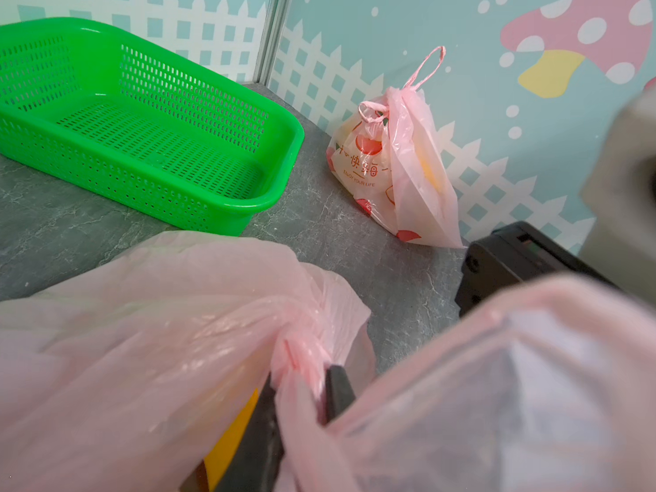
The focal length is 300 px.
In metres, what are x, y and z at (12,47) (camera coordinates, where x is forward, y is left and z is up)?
(0.320, 0.382, 0.224)

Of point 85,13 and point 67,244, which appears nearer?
point 67,244

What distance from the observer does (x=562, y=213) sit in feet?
1.974

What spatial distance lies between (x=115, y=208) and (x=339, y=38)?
1.955 feet

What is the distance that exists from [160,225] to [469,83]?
1.967ft

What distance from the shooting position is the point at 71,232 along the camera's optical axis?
300mm

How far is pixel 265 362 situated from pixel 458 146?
64.0cm

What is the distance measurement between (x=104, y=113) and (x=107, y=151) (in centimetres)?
23.9

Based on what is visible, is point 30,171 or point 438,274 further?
point 438,274

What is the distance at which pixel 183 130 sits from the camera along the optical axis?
485mm

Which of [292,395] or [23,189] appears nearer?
[292,395]

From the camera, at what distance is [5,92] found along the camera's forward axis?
325 millimetres

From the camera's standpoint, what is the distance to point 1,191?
294mm

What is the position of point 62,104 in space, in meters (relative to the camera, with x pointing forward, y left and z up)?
(0.396, 0.389, 0.193)

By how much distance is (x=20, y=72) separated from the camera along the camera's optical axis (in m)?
0.335

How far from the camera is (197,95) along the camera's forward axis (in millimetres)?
467

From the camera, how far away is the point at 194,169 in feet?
1.436

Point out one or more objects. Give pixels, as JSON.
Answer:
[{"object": "yellow banana", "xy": [229, 433]}]
